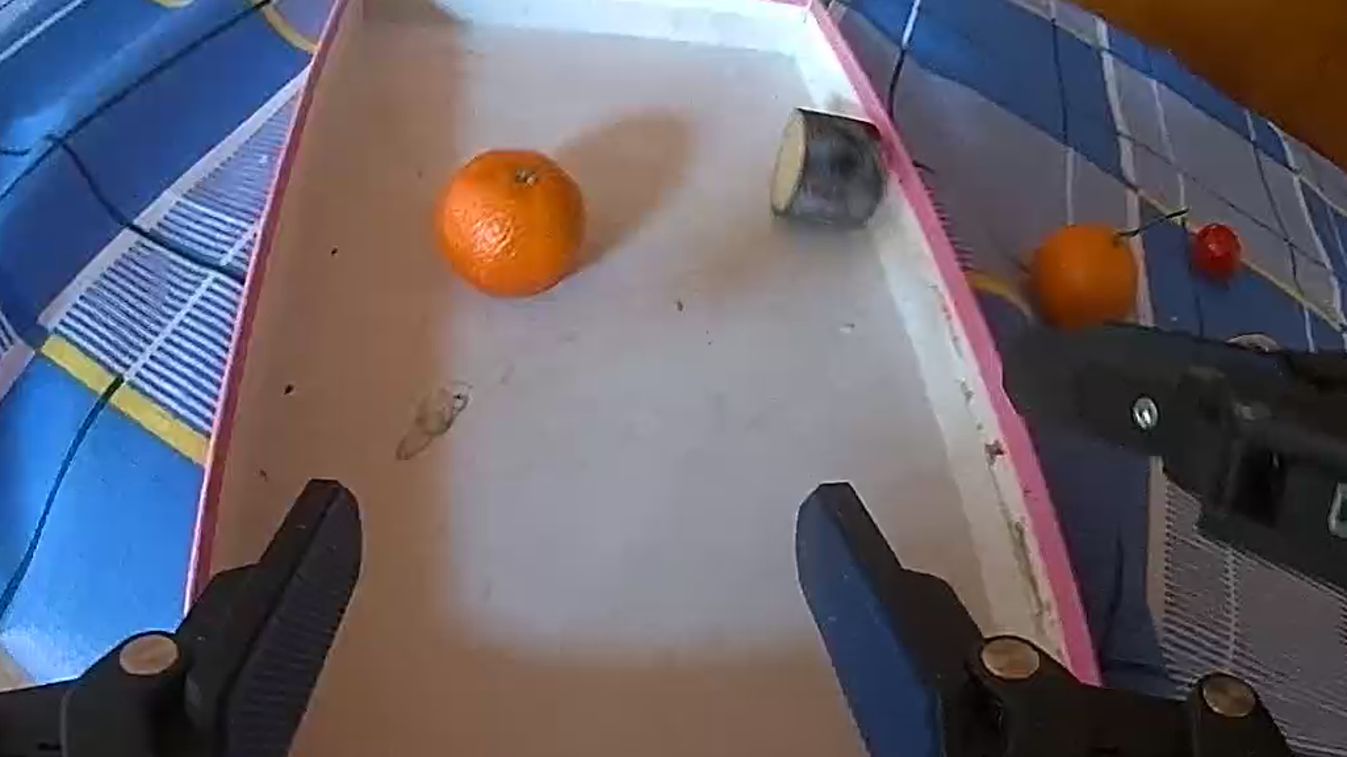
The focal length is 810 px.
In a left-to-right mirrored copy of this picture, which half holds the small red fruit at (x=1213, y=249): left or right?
left
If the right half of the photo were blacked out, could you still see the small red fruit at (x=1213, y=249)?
no
